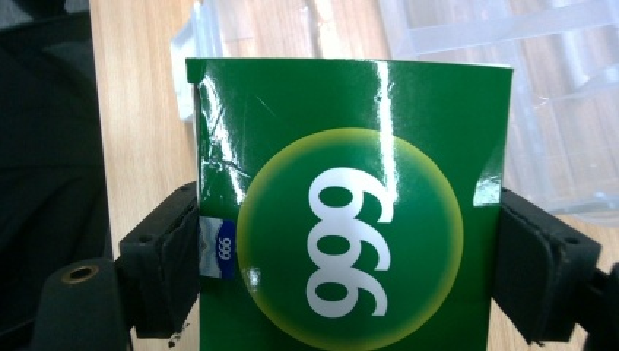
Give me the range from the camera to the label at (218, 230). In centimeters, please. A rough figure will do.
I'd estimate 8 cm.
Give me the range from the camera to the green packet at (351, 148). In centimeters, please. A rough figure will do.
I'd estimate 8 cm.
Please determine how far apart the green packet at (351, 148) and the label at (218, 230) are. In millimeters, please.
It's about 38 mm.
